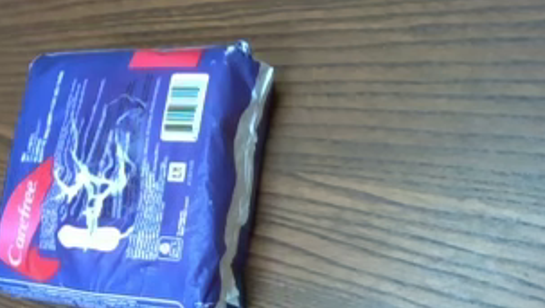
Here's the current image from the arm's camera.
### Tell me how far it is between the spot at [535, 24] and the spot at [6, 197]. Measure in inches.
Around 10.8 in.

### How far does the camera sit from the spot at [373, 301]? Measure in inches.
Around 10.7 in.

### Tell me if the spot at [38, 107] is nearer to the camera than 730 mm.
Yep.

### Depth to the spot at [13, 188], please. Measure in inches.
Around 11.6 in.

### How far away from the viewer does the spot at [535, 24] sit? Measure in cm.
Around 28.2 cm.

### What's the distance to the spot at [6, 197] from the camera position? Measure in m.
Around 0.296 m.

